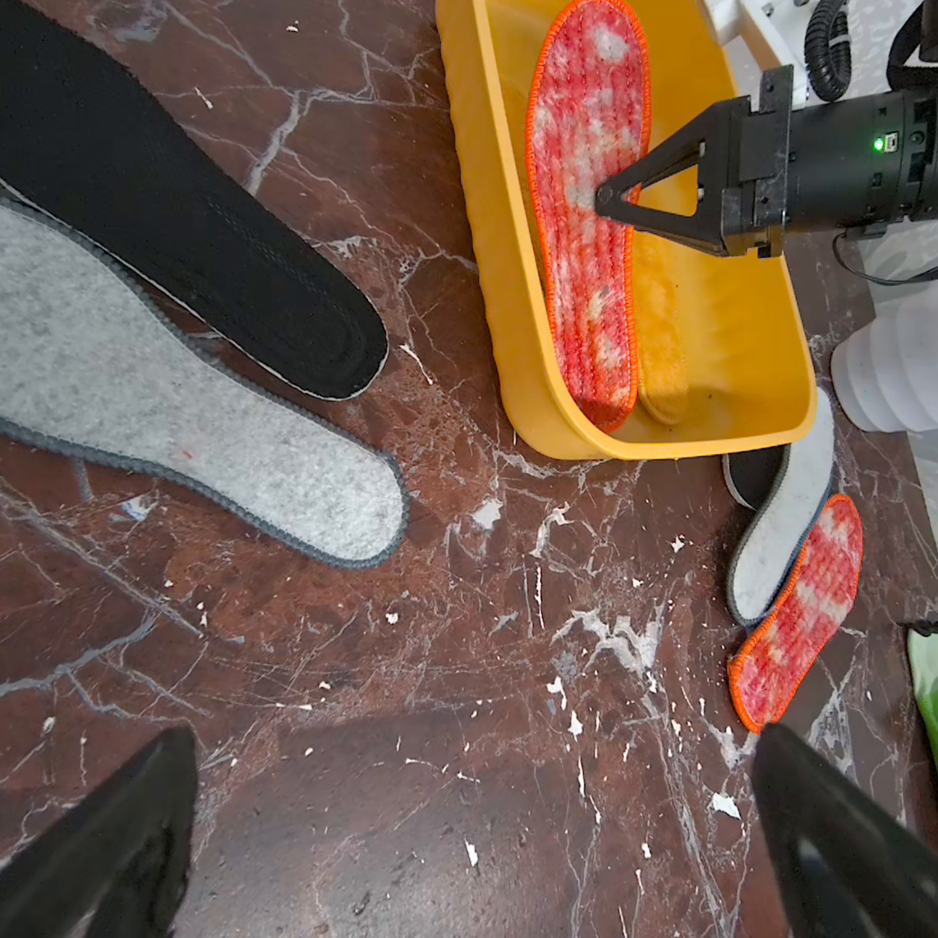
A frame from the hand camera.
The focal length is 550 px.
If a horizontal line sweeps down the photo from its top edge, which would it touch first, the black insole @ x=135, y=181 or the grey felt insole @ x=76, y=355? The black insole.
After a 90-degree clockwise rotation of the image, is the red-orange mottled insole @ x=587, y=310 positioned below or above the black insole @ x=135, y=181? Below.
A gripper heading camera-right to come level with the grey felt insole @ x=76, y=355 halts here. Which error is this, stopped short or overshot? Overshot.
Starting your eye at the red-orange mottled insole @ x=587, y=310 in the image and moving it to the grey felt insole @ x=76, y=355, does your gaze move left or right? Left.
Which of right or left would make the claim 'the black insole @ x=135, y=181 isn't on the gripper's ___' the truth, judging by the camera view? Right.
